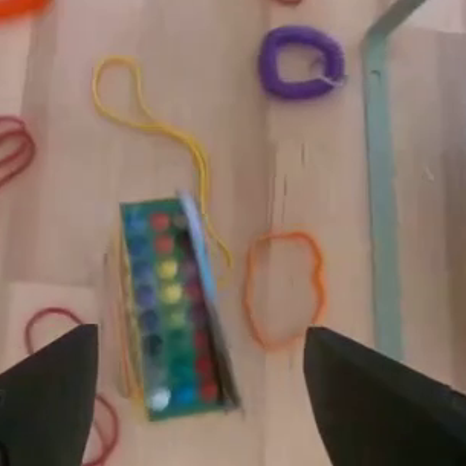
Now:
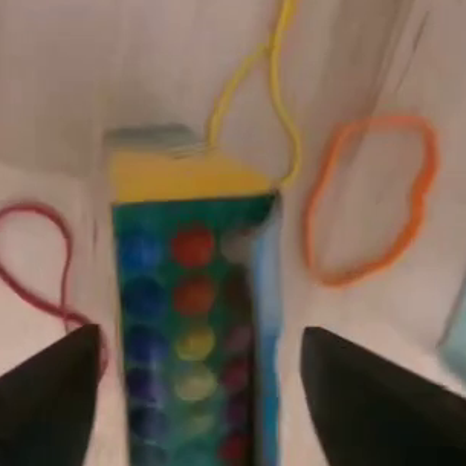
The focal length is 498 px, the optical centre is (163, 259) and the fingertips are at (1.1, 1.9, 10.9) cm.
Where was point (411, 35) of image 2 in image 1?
[281, 188]
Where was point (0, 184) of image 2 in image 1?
[37, 296]
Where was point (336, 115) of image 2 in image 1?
[249, 236]
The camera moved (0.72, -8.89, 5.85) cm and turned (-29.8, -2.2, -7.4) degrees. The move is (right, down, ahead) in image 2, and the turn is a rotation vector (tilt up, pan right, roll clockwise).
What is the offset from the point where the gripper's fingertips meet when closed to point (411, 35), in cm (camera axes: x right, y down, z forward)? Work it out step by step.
In image 1: (281, 188)
Lens distortion: small
Without the rotation = (281, 188) rotated by (29.8, 2.2, 7.4) degrees = (364, -107)
Parallax in y = -107 − 35 = -142 px
Pixels from centre = -107 − 259 = -366 px
Depth = (focal length × move down − pixels from centre × move ahead) / parallax = (498 × (-8.89) − (-366) × 5.85) / (-142) = (-4427.22 − (-2141.1)) / (-142) = -2286.12 / (-142) = 16.1 cm
Right of the camera = (x − centre x) × depth / focal length = (411 − 163) × 16.1 / 498 = 8.0 cm
Down from the camera = (y − centre y) × depth / focal length = (35 − 259) × 16.1 / 498 = -7.2 cm
From the fingertips = (right, down, depth) − fingertips = (8.0, -7.2, 16.1) − (1.1, 1.9, 10.9) = (6.9, -9.1, 5.2) cm
Between the fingers? no
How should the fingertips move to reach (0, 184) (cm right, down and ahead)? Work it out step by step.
In image 1: (37, 296)
Lens distortion: small
Without the rotation = (37, 296) rotated by (29.8, 2.2, 7.4) degrees = (59, 4)
Parallax in y = 4 − 184 = -180 px
Pixels from centre = 4 − 259 = -255 px
Depth = (focal length × move down − pixels from centre × move ahead) / parallax = (498 × (-8.89) − (-255) × 5.85) / (-180) = (-4427.22 − (-1491.75)) / (-180) = -2935.47 / (-180) = 16.3 cm
Right of the camera = (x − centre x) × depth / focal length = (0 − 163) × 16.3 / 498 = -5.3 cm
Down from the camera = (y − centre y) × depth / focal length = (184 − 259) × 16.3 / 498 = -2.5 cm
From the fingertips = (right, down, depth) − fingertips = (-5.3, -2.5, 16.3) − (1.1, 1.9, 10.9) = (-6.4, -4.4, 5.4) cm
Between the fingers? no
